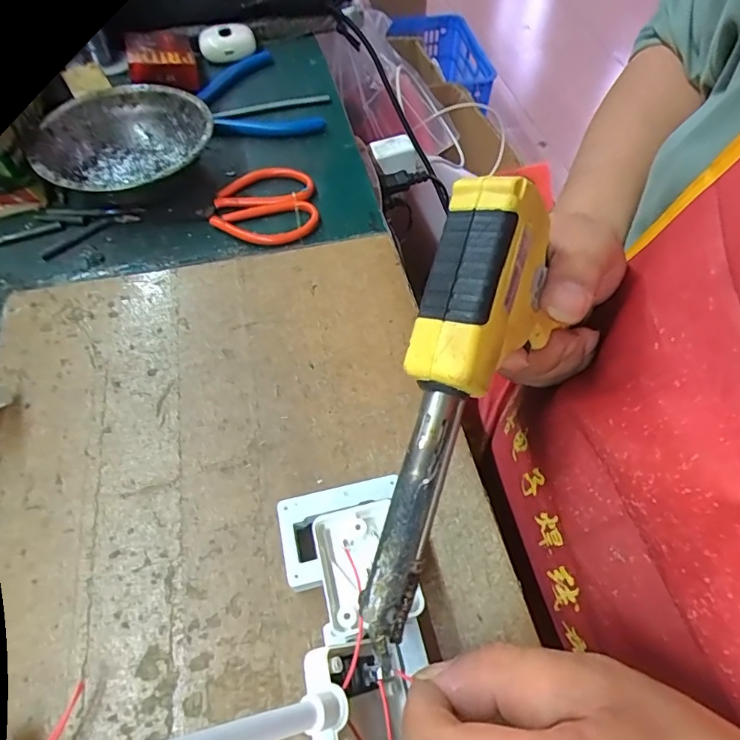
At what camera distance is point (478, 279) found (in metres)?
0.173

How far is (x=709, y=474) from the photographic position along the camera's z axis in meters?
0.157

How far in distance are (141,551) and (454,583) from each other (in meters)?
0.150

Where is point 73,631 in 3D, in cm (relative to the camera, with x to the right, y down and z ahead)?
(-13.2, 11.6, 21.9)

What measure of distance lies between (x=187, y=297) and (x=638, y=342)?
26.5 cm

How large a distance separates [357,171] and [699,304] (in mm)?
276

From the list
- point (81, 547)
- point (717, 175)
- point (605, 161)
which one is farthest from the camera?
point (605, 161)

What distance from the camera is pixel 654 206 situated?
25.2 centimetres

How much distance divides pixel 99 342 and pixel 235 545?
15.7 centimetres

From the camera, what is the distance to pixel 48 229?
1.175ft

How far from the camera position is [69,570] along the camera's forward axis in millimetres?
232

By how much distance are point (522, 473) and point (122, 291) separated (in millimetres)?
280

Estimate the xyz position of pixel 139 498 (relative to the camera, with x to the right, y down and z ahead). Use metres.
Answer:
(-0.118, 0.065, 0.252)

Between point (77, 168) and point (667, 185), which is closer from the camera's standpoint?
point (667, 185)

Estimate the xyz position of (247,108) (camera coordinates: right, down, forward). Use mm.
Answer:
(-108, -231, 434)

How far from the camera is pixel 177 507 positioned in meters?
0.249

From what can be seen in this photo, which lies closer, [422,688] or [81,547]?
[422,688]

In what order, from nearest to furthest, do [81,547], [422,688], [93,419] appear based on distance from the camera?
[422,688] < [81,547] < [93,419]

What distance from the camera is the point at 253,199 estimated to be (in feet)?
1.216

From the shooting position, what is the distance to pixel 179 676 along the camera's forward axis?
0.210 m

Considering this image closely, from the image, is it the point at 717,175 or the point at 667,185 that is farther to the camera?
the point at 667,185

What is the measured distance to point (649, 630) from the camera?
207 mm

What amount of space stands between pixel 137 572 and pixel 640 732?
20.8 centimetres
